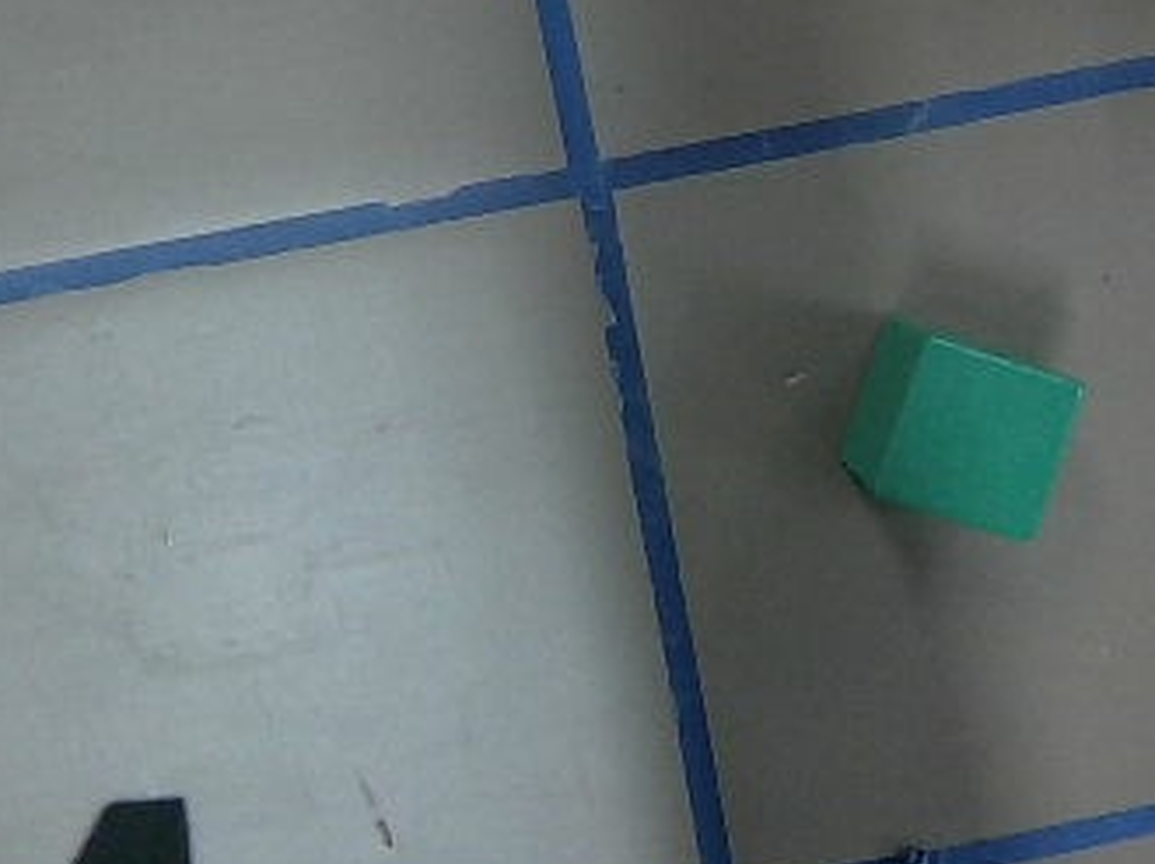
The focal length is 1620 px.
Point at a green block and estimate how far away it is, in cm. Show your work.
Position in the image: (964, 428)
Edges: (862, 402), (1058, 467)
Apparent size = sqrt((1058 - 862)^2 + (467 - 402)^2) = 206 px
Actual size ≈ 5.9 cm
Depth = focal length * actual size / apparent size = 1620 * 5.9 / 206 = 46.4 cm
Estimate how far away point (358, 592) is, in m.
0.513
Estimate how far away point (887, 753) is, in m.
0.524
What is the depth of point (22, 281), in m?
0.499
